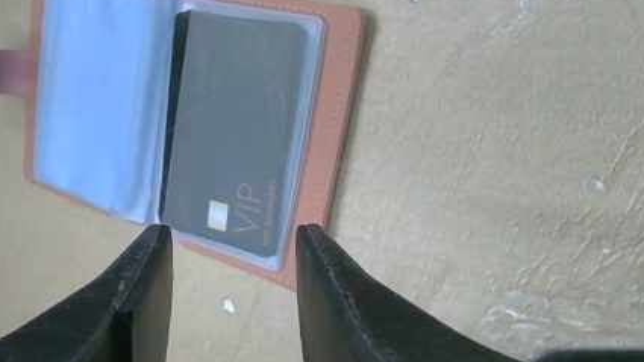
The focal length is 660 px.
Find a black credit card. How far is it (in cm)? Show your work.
Position in the image: (238, 84)
Opposite edges: (220, 241), (243, 18)
Span in pixels = √((243 - 220)² + (241 - 18)²) = 224 px
Actual span ≈ 8.5 cm
Depth = focal length × actual span / span in pixels = 660 × 8.5 / 224 = 25.0 cm
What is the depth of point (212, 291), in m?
0.27
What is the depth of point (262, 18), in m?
0.24
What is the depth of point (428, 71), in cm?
21.5
